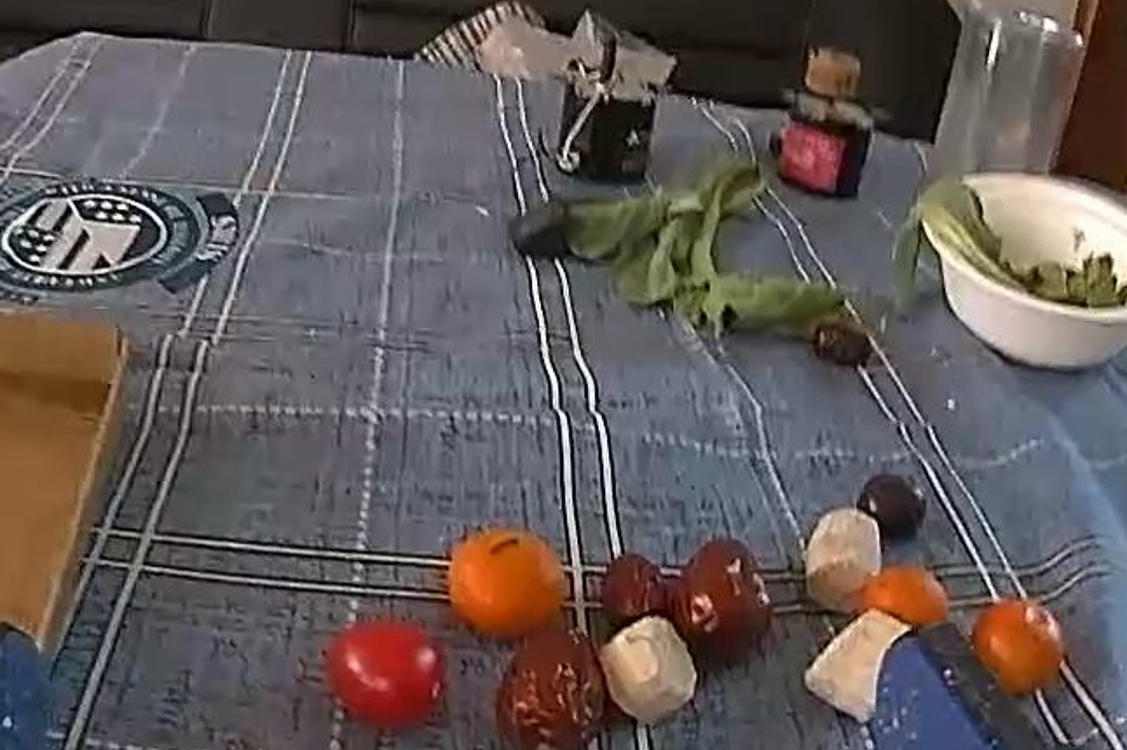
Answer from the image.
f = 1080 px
Suppose a half-photo thumbnail must include the white peeled chunk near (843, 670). Which half, left or right, should it show?

right

Which way would a fan aimed from the wrinkled date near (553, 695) at the white peeled chunk push the air, left or right as seen by the camera?

right

Which should a helper touch first if told to work through the objects from left to right in this photo, the wrinkled date or the cherry tomato near (379, 670)?

the cherry tomato

